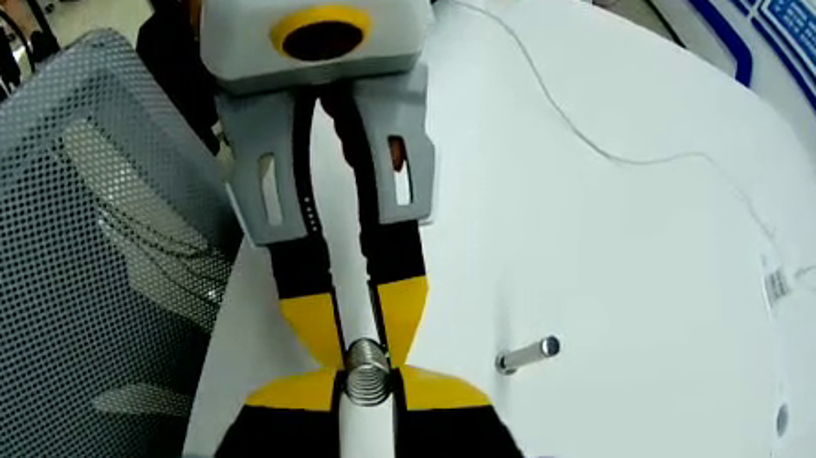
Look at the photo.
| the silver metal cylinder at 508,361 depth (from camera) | 8.2 inches. |
